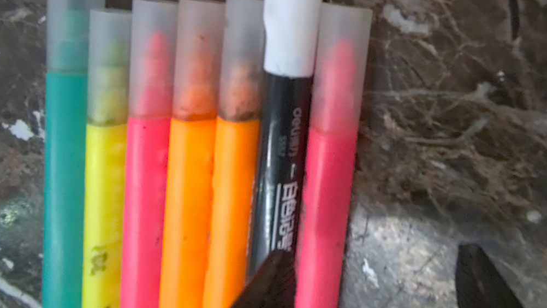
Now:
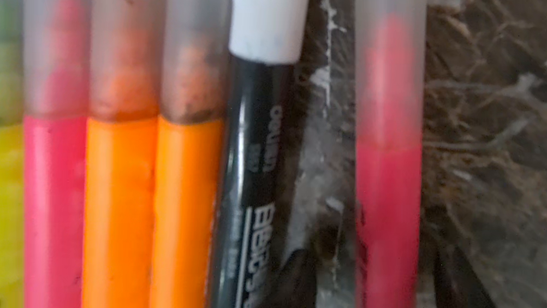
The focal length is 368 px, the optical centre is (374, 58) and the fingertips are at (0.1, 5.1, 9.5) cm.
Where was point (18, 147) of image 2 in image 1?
[124, 140]
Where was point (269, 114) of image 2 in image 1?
[293, 114]
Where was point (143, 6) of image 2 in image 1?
[209, 41]
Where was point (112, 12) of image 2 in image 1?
[189, 45]
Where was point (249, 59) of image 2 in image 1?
[278, 74]
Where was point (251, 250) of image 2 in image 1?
[281, 218]
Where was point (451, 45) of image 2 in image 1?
[423, 61]
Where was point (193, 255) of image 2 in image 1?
[238, 223]
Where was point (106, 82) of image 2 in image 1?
[184, 93]
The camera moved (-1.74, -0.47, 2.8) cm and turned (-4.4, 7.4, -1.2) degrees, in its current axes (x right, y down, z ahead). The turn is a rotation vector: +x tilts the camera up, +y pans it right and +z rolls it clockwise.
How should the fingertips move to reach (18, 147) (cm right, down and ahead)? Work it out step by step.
In image 1: (124, 140)
Lens distortion: small, but non-square pixels can throw off triangulation
Estimated depth ≈ 8.6 cm
Right of the camera ≈ -8.3 cm
Down from the camera ≈ 1.9 cm
Offset = (right, down, depth) - fingertips = (-8.3, 1.9, 8.6) - (0.1, 5.1, 9.5) = (-8.4, -3.2, -0.9) cm
Would the fingertips close on that exact spot? no
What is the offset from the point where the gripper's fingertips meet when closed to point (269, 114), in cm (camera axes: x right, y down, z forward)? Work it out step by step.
In image 1: (293, 114)
Lens distortion: small
With the camera's turn undone = (293, 114) rotated by (4.4, -7.4, 1.2) degrees = (241, 85)
Shift in y = 85 - 114 = -29 px
Pixels from centre = 85 - 58 = 27 px
Depth = (focal length · move down - pixels from centre · move ahead) / shift = (368 · (-0.47) - 27 · 2.8) / (-29) = (-172.96 - 75.6) / (-29) = -248.56 / (-29) = 8.6 cm
Right of the camera = (x - centre x) · depth / focal length = (269 - 374) · 8.6 / 368 = -2.5 cm
Down from the camera = (y - centre y) · depth / focal length = (114 - 58) · 8.6 / 368 = 1.3 cm
Offset = (right, down, depth) - fingertips = (-2.5, 1.3, 8.6) - (0.1, 5.1, 9.5) = (-2.6, -3.8, -0.9) cm
Would the fingertips close on that exact spot? no
